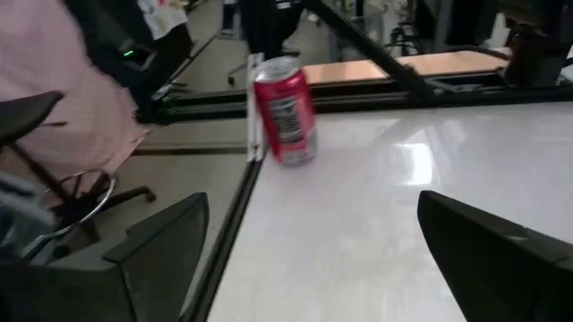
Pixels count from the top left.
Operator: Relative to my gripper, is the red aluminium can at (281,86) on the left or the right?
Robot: left
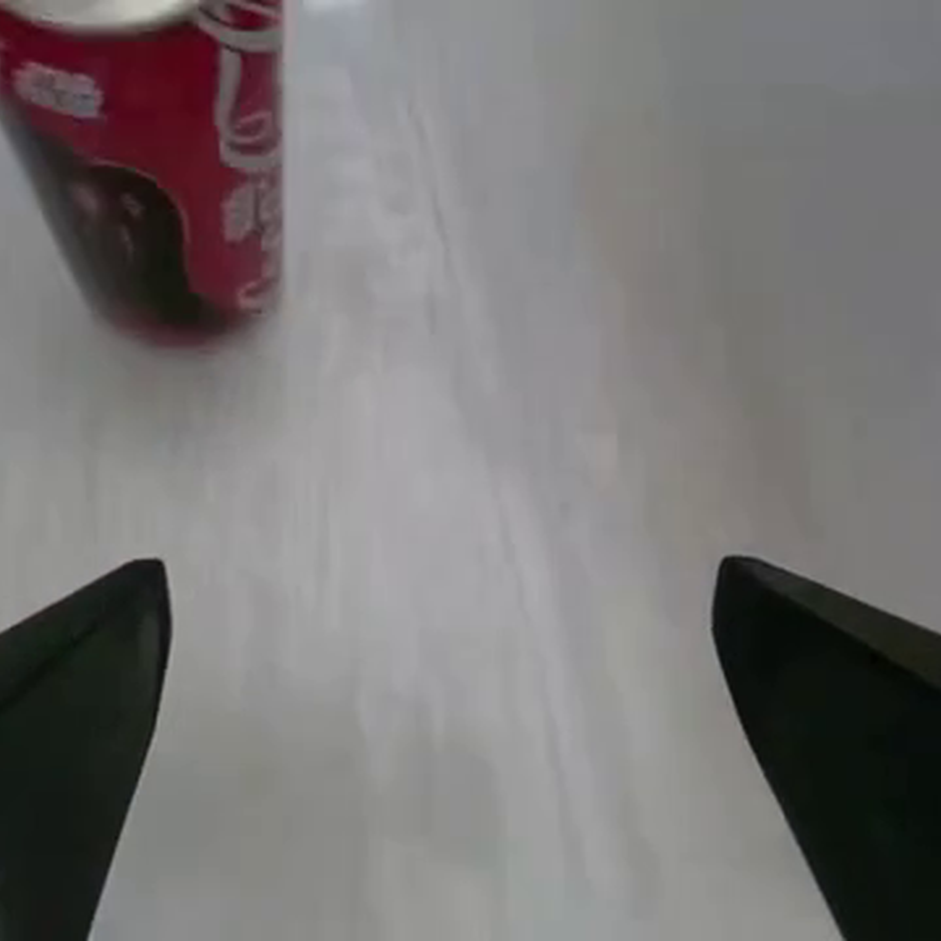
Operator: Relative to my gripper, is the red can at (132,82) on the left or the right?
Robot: left
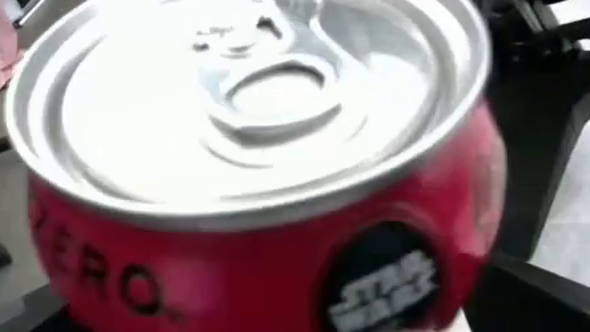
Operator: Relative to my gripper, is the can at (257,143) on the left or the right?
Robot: left
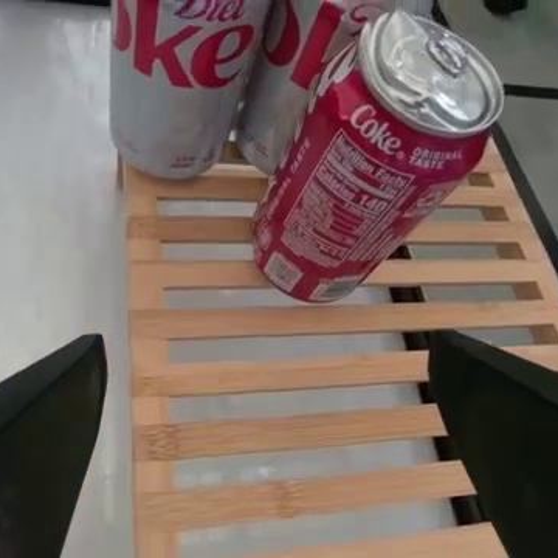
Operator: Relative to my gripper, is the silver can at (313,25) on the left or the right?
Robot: right
